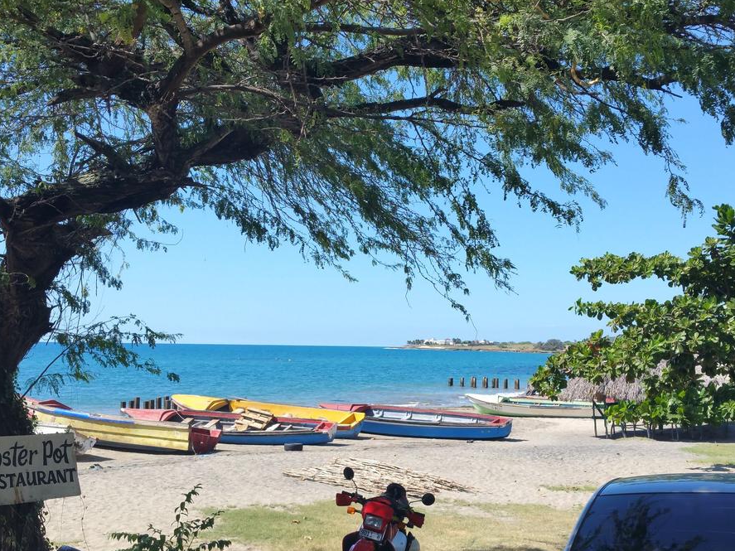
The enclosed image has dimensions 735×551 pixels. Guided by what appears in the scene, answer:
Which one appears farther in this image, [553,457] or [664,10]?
[553,457]

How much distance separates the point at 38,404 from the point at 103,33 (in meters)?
27.1

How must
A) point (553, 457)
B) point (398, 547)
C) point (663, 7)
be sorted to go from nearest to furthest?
point (663, 7), point (398, 547), point (553, 457)

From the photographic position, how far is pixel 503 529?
11772 millimetres

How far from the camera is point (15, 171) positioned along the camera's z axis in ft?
19.7

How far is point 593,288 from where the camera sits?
553 inches

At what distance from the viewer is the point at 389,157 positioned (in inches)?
264

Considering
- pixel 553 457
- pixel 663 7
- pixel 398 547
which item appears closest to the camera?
pixel 663 7

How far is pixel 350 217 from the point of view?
701 cm

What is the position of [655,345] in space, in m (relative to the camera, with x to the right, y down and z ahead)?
(4.36, 1.06, 12.45)

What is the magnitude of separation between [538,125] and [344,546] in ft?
11.5

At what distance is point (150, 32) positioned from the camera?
7011mm

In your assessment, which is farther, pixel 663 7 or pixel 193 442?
pixel 193 442

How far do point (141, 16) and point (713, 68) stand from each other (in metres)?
3.81

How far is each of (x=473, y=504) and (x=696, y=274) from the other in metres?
5.45

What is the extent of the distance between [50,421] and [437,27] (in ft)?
81.0

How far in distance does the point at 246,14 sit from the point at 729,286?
10243mm

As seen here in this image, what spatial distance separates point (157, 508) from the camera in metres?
14.1

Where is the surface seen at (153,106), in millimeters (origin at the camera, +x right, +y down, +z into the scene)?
(-1561, -1234, 6086)

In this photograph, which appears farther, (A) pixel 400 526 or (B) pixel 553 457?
(B) pixel 553 457

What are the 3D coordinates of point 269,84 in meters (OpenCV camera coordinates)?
(-0.79, -1.54, 6.72)

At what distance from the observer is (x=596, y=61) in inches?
206

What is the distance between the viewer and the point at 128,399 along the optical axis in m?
58.7
